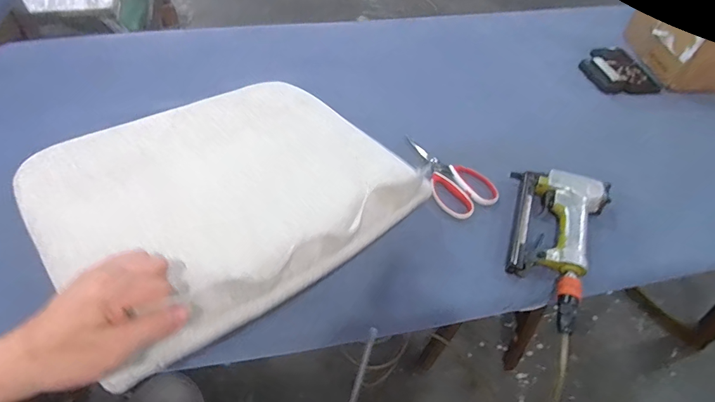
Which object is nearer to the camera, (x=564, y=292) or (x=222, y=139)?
(x=564, y=292)

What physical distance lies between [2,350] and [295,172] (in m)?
0.357

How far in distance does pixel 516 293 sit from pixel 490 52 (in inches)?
22.84

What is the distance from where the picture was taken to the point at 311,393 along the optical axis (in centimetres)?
106.6

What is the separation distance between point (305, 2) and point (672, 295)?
2.431 metres

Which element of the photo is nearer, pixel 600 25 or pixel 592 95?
pixel 592 95

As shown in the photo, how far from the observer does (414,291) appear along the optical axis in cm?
51.7

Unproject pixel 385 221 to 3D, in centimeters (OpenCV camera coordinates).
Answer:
(3.7, 2.7, 52.8)

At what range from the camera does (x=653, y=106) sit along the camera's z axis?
0.783 metres

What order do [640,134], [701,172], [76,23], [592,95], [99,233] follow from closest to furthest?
[99,233], [701,172], [640,134], [592,95], [76,23]

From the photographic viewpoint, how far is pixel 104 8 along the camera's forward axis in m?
1.166

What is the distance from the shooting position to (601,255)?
0.605 metres

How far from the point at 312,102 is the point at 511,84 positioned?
1.537 feet

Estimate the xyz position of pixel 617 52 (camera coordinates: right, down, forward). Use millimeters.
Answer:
(579, -331, 887)

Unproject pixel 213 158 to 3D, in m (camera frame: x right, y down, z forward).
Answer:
(-0.201, -0.059, 0.556)

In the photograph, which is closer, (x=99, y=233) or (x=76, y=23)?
(x=99, y=233)

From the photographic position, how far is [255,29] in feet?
2.882

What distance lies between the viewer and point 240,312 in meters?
0.417

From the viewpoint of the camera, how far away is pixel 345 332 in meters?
0.498

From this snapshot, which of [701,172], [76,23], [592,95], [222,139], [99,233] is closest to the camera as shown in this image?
[99,233]

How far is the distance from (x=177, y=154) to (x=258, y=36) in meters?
0.443

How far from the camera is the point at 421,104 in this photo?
891mm

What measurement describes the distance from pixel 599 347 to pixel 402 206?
976 millimetres
